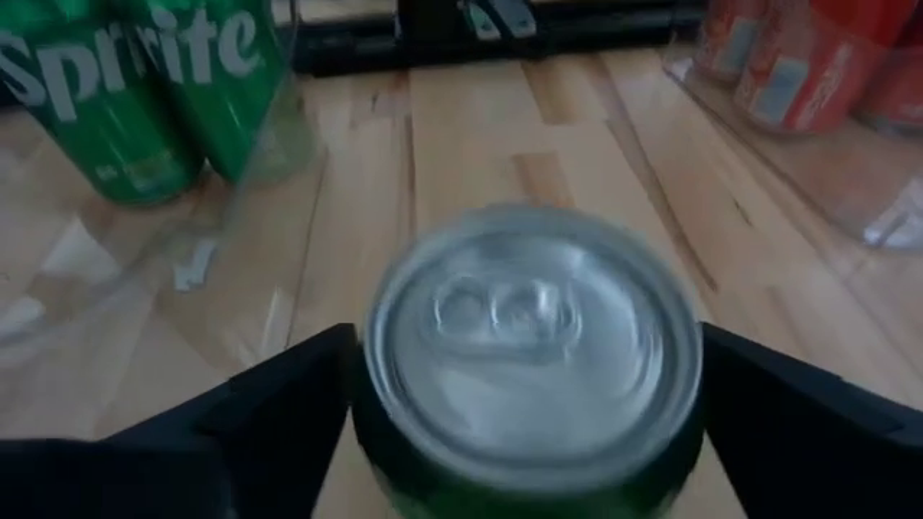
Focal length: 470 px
<question>Reading the scene right to left like a line of text, which comes first, the red-and-white can at (889, 107) or the red soda can at (731, 23)?
A. the red soda can B. the red-and-white can</question>
<answer>B. the red-and-white can</answer>
<question>If the photo were rotated 90 degrees clockwise, which would be further left: the red soda can at (731, 23) or the green can at (527, 417)?
A. the green can B. the red soda can</question>
<answer>A. the green can</answer>
<question>Counting pixel columns from the left edge, does the red soda can at (731, 23) sit in a higher-numbered column than the red-and-white can at (889, 107)?
A. no B. yes</question>
<answer>A. no</answer>
